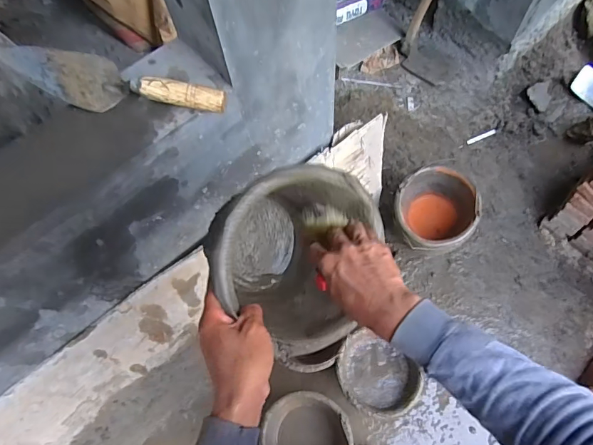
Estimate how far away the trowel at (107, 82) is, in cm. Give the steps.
Edge pixels: (0, 52), (222, 112)
True size ≈ 33.7 cm
Size in pixels = √((222 − 0)² + (112 − 52)²) = 230 px
Focal length ≈ 440 px
Distance = focal length × true size / size in pixels = 440 × 33.7 / 230 = 64.5 cm
